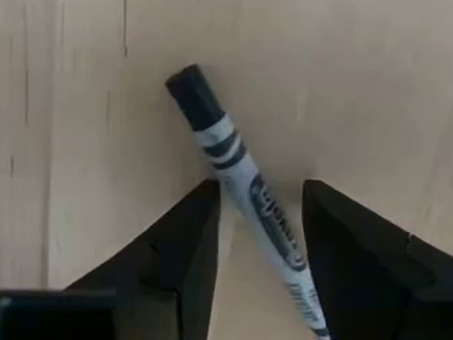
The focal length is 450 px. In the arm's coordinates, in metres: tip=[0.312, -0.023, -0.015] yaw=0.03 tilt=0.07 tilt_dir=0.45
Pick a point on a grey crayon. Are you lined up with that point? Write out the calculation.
Grey crayon: at (246, 189)
Where the gripper would land: (267, 195)
Error right in the image: about -0.007 m
Error up in the image: about 0.006 m
Image right, in the arm's axes = (cos(yaw), sin(yaw)) = (cos(0.03), sin(0.03)) = (1.000, 0.030)
Image up, in the arm's axes = (-sin(yaw), cos(yaw)) = (-0.030, 1.000)
Move = error right * image right + error up * image up = -0.007 * (1.000, 0.030) + 0.006 * (-0.030, 1.000) = (-0.007, 0.006) m
Target = tip + move = (0.312, -0.023) + (-0.007, 0.006) = (0.305, -0.017) m
Distance to move = sqrt((-0.007)^2 + 0.006^2) = 0.009 m
Lined up (within 0.02 m)? 0.009 < 0.02, so yes
